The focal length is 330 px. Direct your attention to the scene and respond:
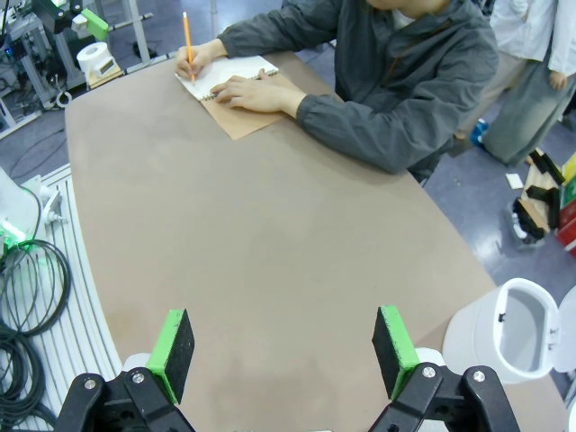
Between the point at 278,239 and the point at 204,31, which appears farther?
the point at 204,31

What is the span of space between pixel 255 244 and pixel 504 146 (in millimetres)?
2000

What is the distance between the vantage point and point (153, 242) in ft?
1.626

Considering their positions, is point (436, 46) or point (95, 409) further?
point (436, 46)

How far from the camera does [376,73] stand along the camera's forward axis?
70.4 cm

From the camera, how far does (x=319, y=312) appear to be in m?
0.463

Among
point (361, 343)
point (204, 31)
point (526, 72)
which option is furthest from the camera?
point (204, 31)

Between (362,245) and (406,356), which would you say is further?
(362,245)

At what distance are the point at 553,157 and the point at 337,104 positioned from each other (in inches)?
101.48

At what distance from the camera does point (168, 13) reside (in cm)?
265.5

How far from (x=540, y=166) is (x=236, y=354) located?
99.37 inches

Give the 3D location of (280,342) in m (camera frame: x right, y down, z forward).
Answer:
(-0.012, 0.164, 0.438)

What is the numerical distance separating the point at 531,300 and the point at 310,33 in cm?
74.6

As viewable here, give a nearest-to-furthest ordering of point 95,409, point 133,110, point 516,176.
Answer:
point 95,409 < point 133,110 < point 516,176

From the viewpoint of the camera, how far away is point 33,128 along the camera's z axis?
1766mm

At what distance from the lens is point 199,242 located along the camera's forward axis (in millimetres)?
503

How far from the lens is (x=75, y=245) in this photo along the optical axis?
2.068 ft

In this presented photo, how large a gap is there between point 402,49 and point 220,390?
0.703m

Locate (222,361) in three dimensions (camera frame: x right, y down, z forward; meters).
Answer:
(-0.091, 0.188, 0.418)

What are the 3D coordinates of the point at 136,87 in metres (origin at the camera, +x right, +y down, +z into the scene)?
(-0.366, -0.330, 0.679)

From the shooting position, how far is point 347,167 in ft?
1.955

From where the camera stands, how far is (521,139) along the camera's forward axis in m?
1.638

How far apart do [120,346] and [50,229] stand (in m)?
0.429
